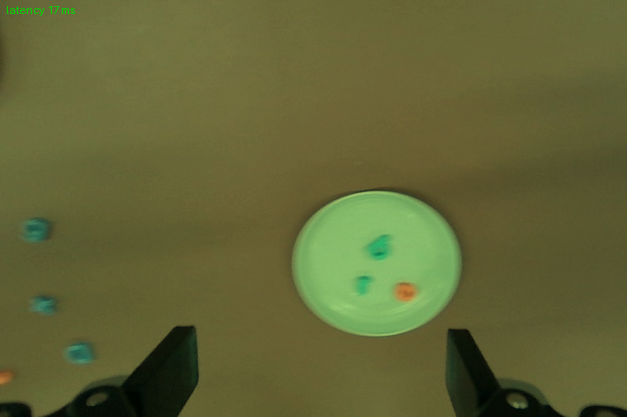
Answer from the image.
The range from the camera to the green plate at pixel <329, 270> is 0.542 m.
